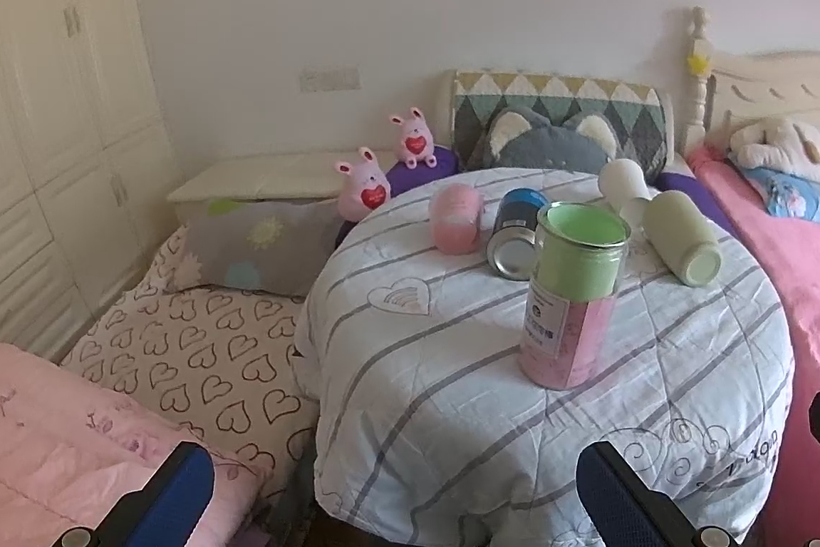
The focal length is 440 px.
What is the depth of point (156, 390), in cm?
97.8
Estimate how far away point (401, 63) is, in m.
1.357
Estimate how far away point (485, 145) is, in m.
1.178
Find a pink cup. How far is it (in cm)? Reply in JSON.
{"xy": [457, 219], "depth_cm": 46.9}
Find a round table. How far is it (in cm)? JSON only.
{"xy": [444, 420], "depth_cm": 33.1}
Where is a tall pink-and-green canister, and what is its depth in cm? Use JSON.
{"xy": [573, 294], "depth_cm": 27.4}
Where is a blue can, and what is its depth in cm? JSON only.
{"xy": [515, 242], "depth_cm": 42.0}
